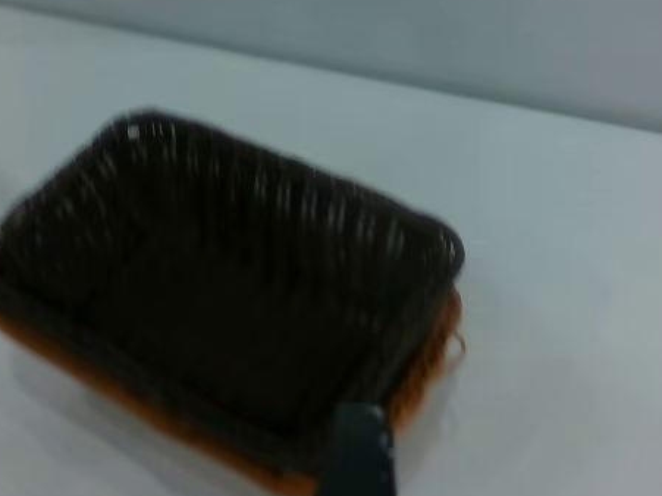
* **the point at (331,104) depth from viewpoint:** 0.871 metres
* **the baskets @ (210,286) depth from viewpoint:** 0.699 metres
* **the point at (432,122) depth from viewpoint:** 0.853 metres
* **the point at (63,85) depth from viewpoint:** 0.896 metres
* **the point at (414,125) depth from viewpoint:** 0.850 metres
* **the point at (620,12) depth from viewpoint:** 0.769 metres
